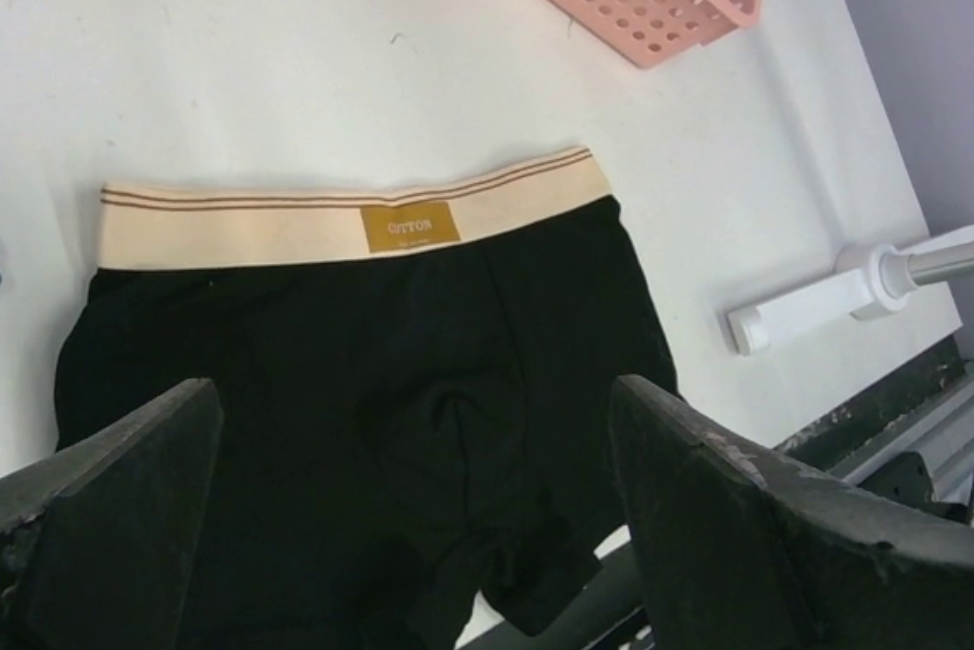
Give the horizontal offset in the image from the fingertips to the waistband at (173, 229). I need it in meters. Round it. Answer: left 0.10 m
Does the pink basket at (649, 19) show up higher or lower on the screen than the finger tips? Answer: higher
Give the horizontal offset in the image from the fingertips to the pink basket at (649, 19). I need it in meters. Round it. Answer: right 0.15 m
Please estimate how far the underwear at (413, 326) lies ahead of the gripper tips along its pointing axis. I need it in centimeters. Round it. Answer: about 14 cm
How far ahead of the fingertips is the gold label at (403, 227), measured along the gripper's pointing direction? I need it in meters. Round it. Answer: about 0.19 m
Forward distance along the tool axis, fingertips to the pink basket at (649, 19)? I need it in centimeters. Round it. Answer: about 34 cm
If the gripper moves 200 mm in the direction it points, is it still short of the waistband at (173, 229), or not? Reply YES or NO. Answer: NO
